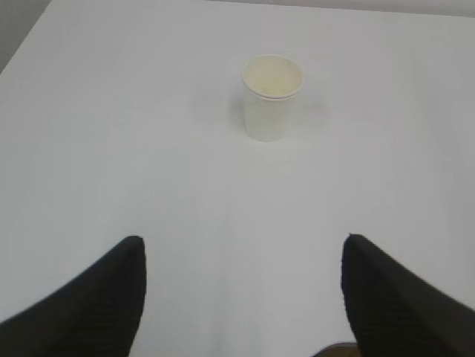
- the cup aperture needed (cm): 6
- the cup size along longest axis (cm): 10
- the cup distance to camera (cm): 45
